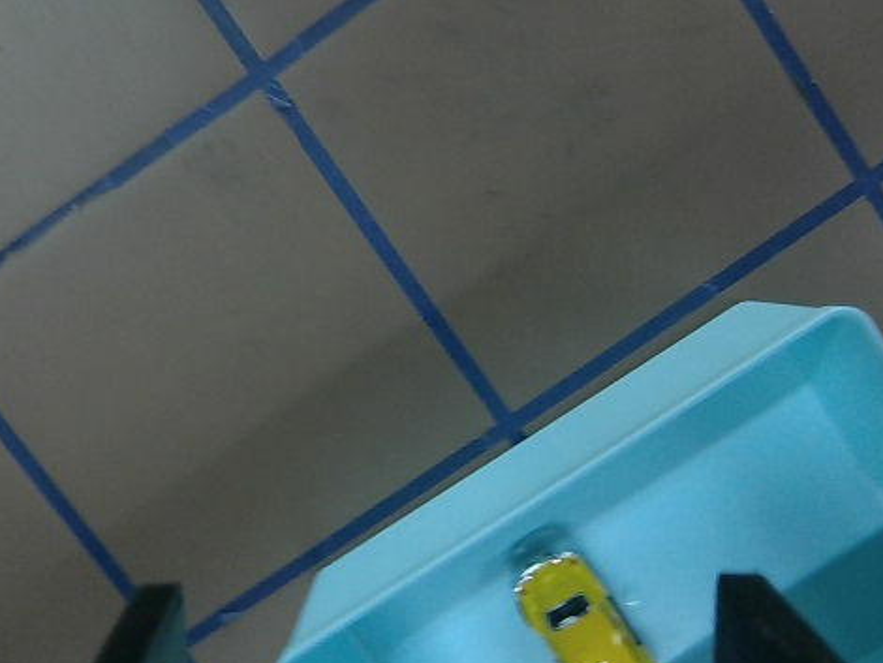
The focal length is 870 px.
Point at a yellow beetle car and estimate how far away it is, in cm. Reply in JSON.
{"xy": [566, 601], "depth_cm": 47.2}
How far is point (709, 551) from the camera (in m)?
0.498
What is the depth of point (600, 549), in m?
0.499
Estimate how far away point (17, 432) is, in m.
0.503
